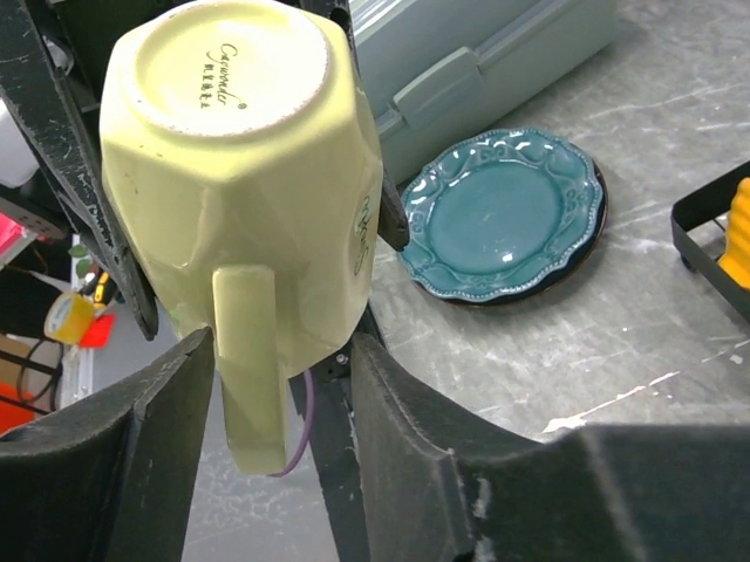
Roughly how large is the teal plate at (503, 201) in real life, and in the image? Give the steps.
Physical size: about 20.1 cm
Edges: (412, 274), (584, 154)
Size in pixels = sqrt((584 - 412)^2 + (274 - 154)^2) = 210 px
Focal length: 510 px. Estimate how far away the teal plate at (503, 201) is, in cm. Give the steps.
Depth = focal length * physical size / size in pixels = 510 * 20.1 / 210 = 48.8 cm
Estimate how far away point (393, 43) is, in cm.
51.3
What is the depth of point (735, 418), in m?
0.373
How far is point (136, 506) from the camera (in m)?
0.080
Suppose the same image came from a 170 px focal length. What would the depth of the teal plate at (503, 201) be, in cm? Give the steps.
Depth = focal length * physical size / size in pixels = 170 * 20.1 / 210 = 16.3 cm
